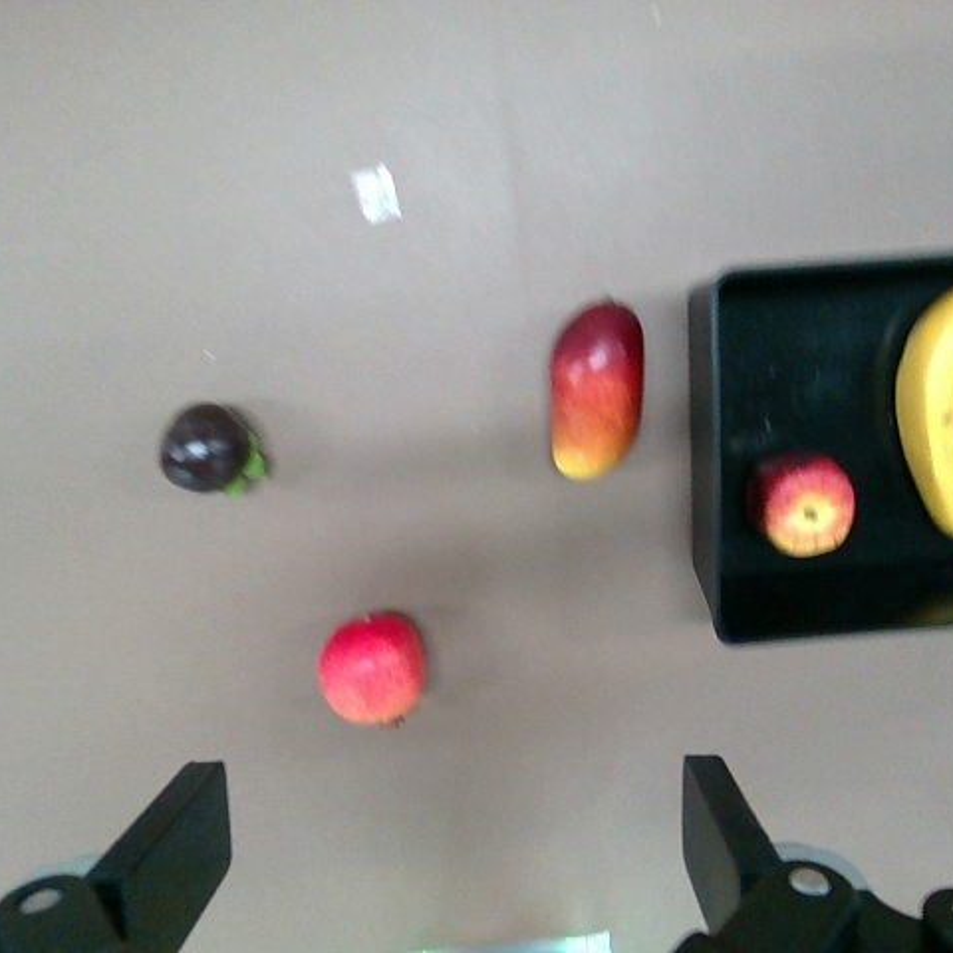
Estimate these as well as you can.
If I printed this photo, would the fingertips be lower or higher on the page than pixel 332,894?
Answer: higher
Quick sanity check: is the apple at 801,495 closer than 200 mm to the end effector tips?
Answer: no
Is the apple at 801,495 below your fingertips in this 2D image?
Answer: no
